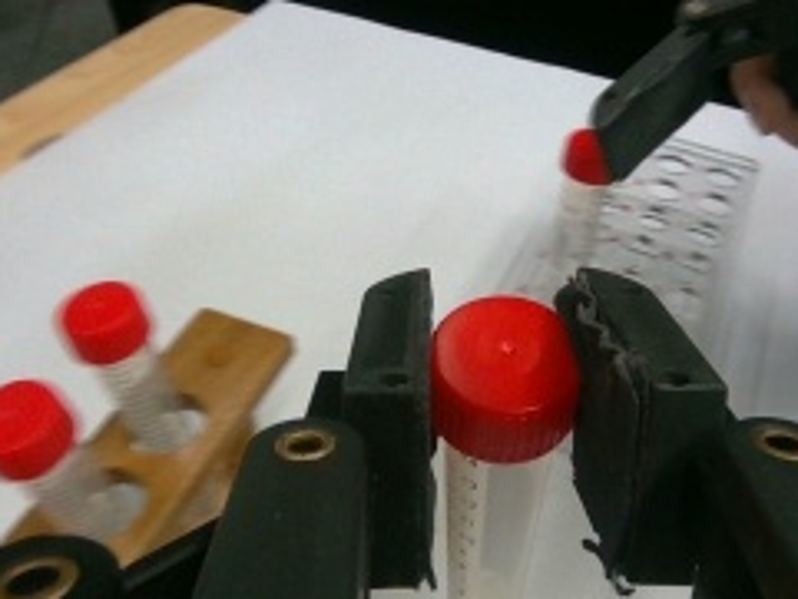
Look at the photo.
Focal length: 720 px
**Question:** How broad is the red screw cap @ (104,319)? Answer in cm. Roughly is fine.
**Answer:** Approximately 2 cm.

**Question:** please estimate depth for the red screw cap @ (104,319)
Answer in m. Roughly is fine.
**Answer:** Approximately 0.18 m.

